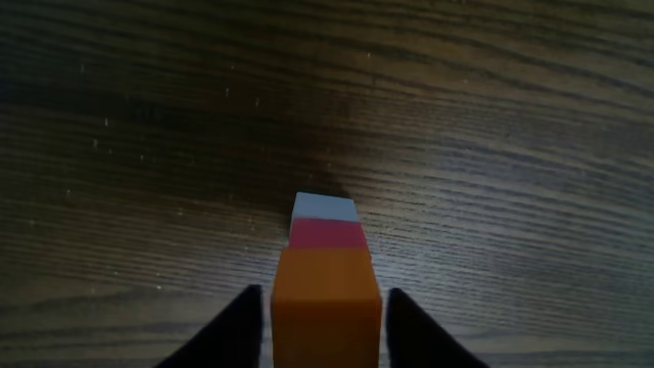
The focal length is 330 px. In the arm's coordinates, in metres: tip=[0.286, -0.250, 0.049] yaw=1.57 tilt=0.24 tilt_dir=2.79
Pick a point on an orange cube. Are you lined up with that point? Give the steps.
Orange cube: pixel (325, 303)
Spot straight below the gripper: (320, 307)
Gap right in the image ≈ 0.001 m
Gap up in the image ≈ 0.014 m
Image right, in the arm's axes = (cos(yaw), sin(yaw)) = (cos(1.57), sin(1.57)) = (0.001, 1.000)
Image up, in the arm's axes = (-sin(yaw), cos(yaw)) = (-1.000, 0.001)
Move = gap right × image right + gap up × image up = 0.001 × (0.001, 1.000) + 0.014 × (-1.000, 0.001) = (-0.014, 0.001) m
Goal = tip + move = (0.286, -0.250) + (-0.014, 0.001) = (0.272, -0.249) m
Distance to move = √((-0.014)² + 0.001²) = 0.014 m
Lined up (within 0.02 m)? 0.014 < 0.02, so yes
